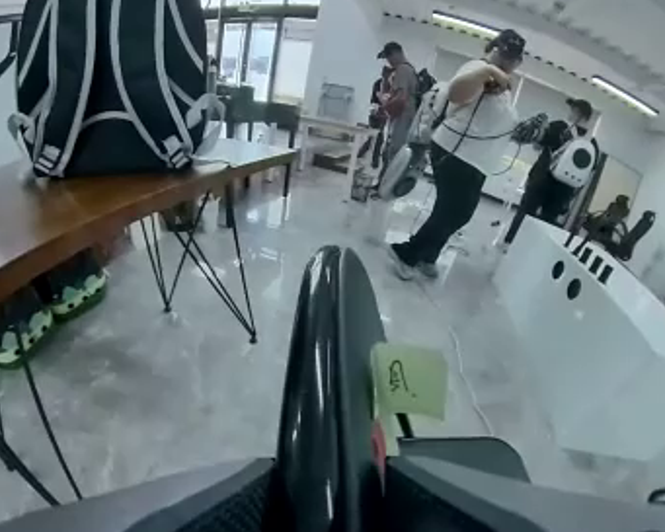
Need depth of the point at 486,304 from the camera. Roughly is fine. It's 1.82 m away.
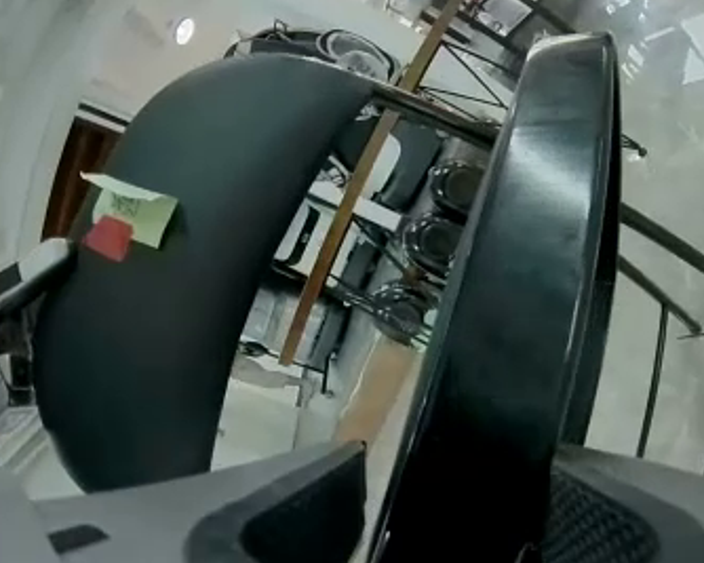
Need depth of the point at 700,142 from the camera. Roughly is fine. It's 0.49 m away.
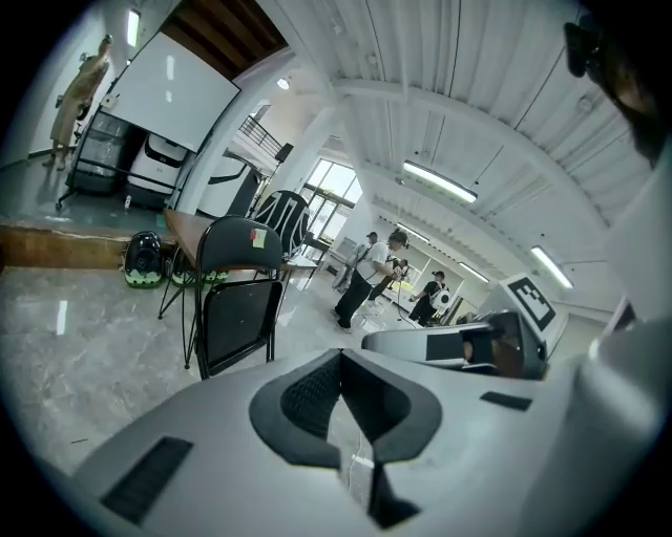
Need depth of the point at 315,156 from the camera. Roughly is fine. It's 1.96 m away.
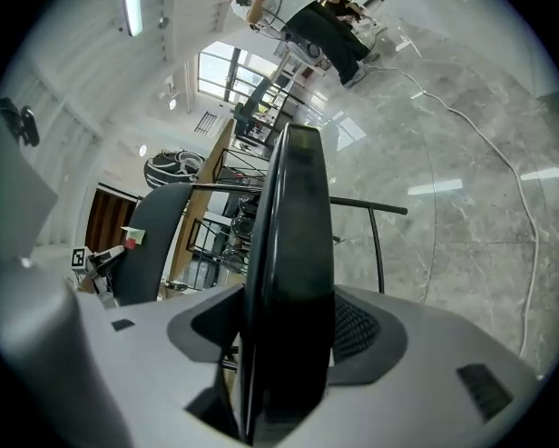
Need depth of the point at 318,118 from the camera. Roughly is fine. It's 1.29 m away.
